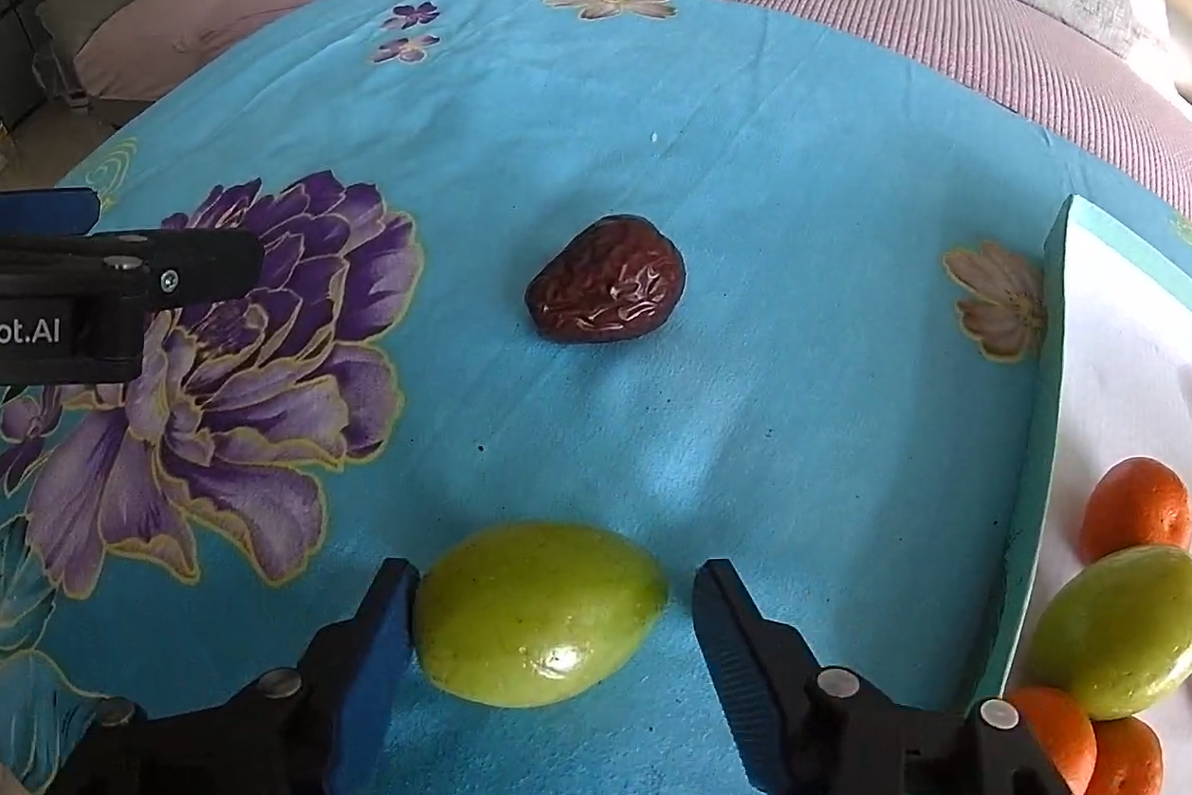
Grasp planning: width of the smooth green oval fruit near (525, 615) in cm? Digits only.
4.9
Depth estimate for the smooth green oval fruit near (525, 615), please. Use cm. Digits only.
10.1
